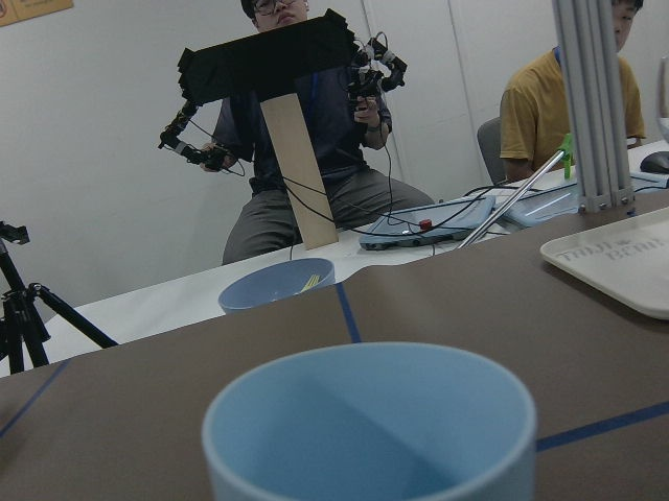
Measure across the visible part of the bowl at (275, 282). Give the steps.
True size ≈ 19.5 cm
Edges: (218, 299), (333, 265)
Size in pixels = sqrt((333 - 218)^2 + (299 - 265)^2) = 120 px
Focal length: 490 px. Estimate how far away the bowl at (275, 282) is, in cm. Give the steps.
Depth = focal length * true size / size in pixels = 490 * 19.5 / 120 = 79.6 cm
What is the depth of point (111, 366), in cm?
61.9
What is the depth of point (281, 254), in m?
1.318
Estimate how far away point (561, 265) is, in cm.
52.4
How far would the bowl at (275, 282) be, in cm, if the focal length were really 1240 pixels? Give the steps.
Depth = focal length * true size / size in pixels = 1240 * 19.5 / 120 = 201.5 cm
